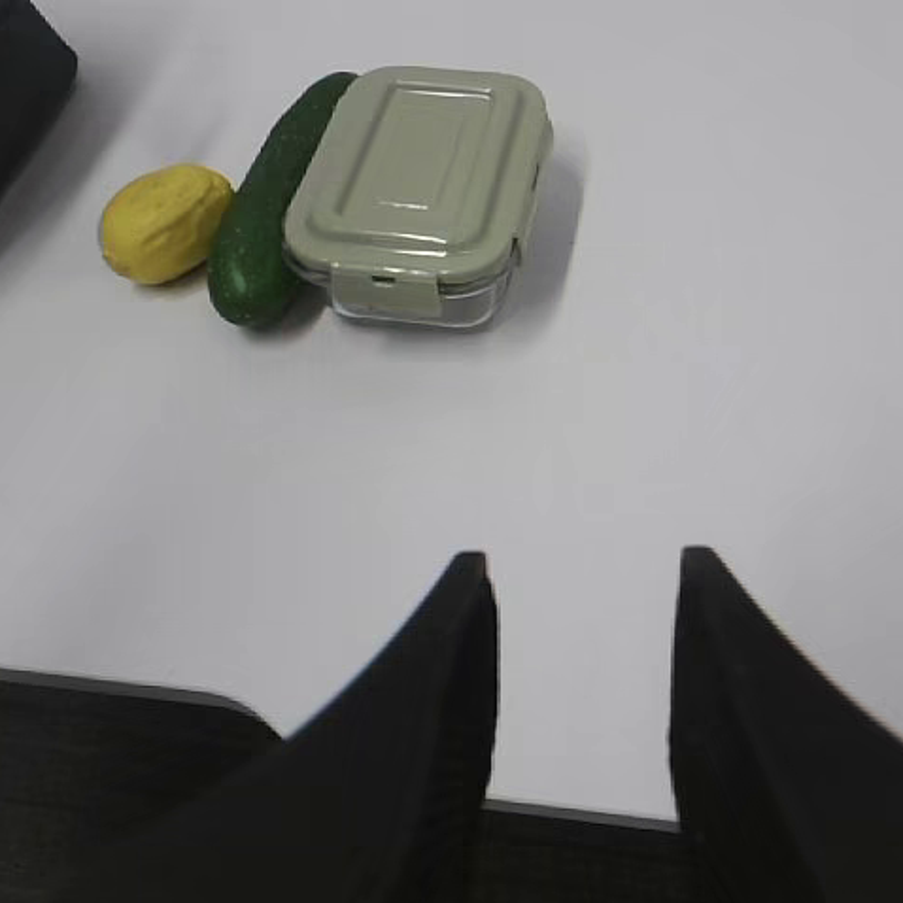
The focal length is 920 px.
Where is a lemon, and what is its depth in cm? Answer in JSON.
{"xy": [161, 221], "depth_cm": 43.4}
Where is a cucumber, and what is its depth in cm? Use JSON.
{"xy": [250, 278], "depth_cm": 41.7}
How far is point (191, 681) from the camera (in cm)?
34.5
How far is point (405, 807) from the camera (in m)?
0.066
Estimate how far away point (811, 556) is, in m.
0.365
